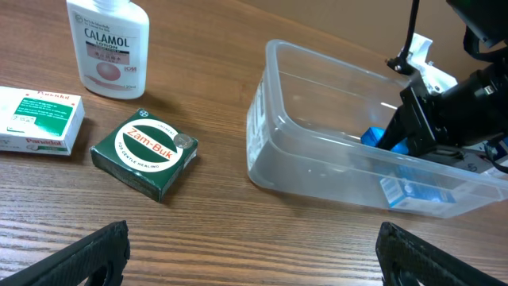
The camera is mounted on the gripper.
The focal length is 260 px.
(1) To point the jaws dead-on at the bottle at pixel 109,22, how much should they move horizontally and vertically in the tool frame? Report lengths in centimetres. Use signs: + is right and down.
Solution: -11.7, -6.9
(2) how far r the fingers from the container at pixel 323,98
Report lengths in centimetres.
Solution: 26.7
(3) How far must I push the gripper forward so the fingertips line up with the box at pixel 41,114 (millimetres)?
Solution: 118
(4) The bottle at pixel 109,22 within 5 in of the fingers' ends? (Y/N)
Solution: N
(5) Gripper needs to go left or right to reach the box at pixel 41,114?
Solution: left
